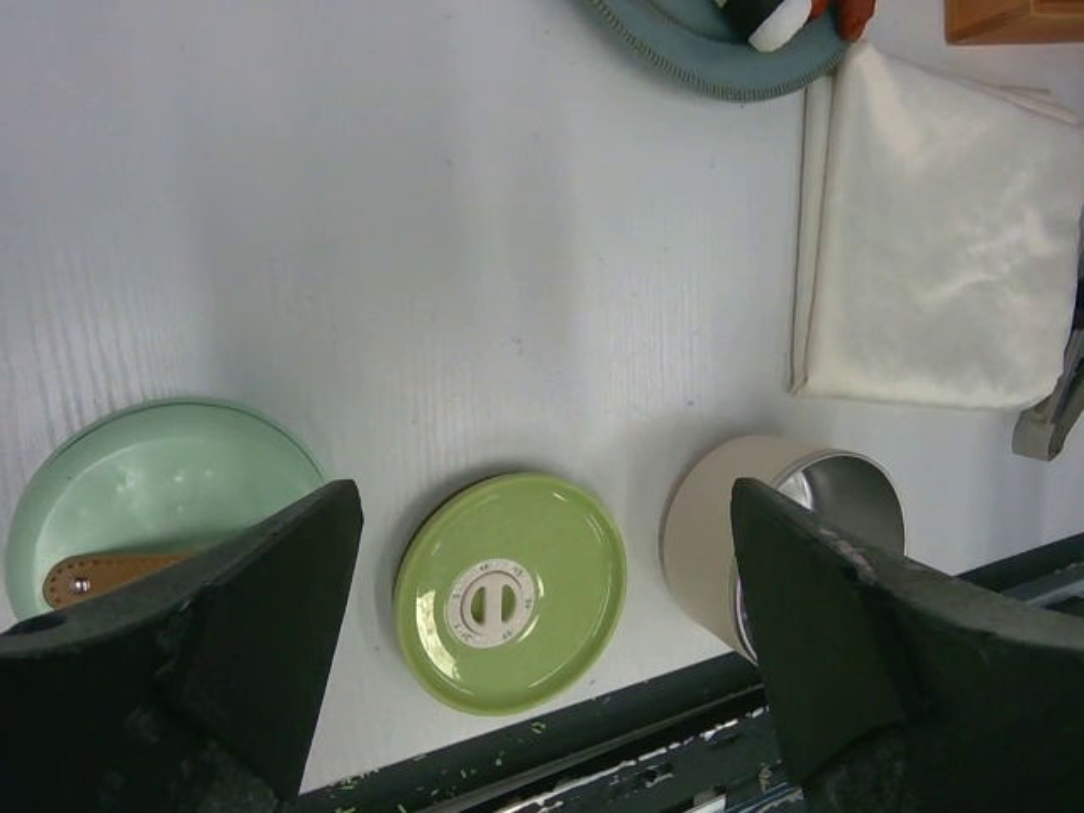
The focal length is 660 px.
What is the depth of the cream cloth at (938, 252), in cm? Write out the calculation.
Real size ≈ 19.0 cm
Opposite edges: (930, 404), (949, 81)
Size in pixels = sqrt((949 - 930)^2 + (404 - 81)^2) = 324 px
Distance = focal length * real size / size in pixels = 660 * 19.0 / 324 = 38.7 cm
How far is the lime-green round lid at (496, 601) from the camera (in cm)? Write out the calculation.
Real size ≈ 11.3 cm
Opposite edges: (407, 661), (613, 524)
Size in pixels = sqrt((613 - 407)^2 + (661 - 524)^2) = 247 px
Distance = focal length * real size / size in pixels = 660 * 11.3 / 247 = 30.2 cm
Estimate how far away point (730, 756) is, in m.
0.40
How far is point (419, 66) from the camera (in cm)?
26.8
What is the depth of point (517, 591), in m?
0.31
